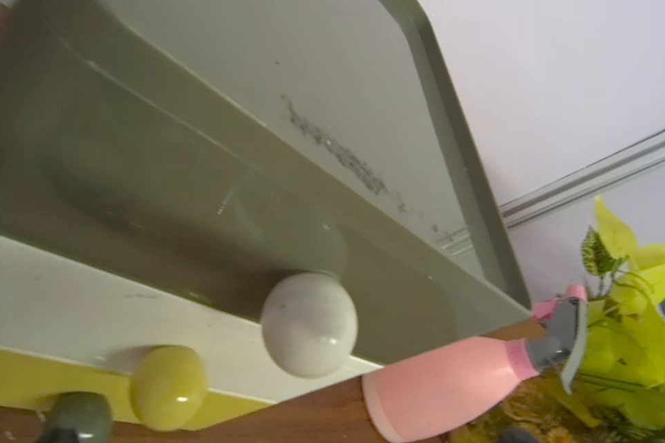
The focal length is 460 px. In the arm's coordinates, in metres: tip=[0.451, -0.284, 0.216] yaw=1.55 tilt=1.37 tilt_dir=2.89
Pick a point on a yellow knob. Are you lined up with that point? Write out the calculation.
Yellow knob: at (168, 386)
Where the gripper would land if it went straight down: below the image
Gap right in the image ≈ 0.016 m
Gap up in the image ≈ 0.036 m
Image right, in the arm's axes = (cos(yaw), sin(yaw)) = (cos(1.55), sin(1.55)) = (0.021, 1.000)
Image up, in the arm's axes = (-sin(yaw), cos(yaw)) = (-1.000, 0.021)
Move = gap right · image right + gap up · image up = 0.016 · (0.021, 1.000) + 0.036 · (-1.000, 0.021) = (-0.036, 0.017) m
New position = tip + move = (0.451, -0.284) + (-0.036, 0.017) = (0.415, -0.267) m
Length of the move = √((-0.036)² + 0.017²) = 0.040 m
Lined up (within 0.02 m)? 0.040 ≥ 0.02, so no
